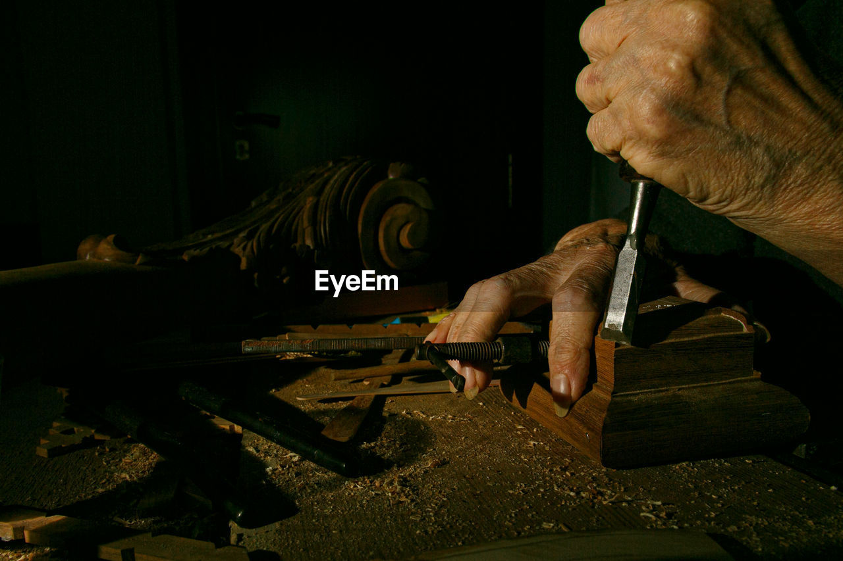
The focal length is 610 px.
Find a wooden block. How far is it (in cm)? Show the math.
Location: (670, 392)
Endpoints: (511, 402), (794, 396)
Size in the image = √((794 − 511)² + (402 − 396)²) = 283 px
True size ≈ 21.6 cm
Distance = focal length × true size / size in the image = 610 × 21.6 / 283 = 46.6 cm
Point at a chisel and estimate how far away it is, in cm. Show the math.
Location: (631, 260)
Endpoints: (617, 341), (643, 175)
Size in the image = √((643 − 617)² + (341 − 175)²) = 168 px
True size ≈ 12.1 cm
Distance = focal length × true size / size in the image = 610 × 12.1 / 168 = 43.9 cm
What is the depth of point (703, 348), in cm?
46.7
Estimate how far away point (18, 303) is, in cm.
68.3
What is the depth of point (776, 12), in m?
0.368
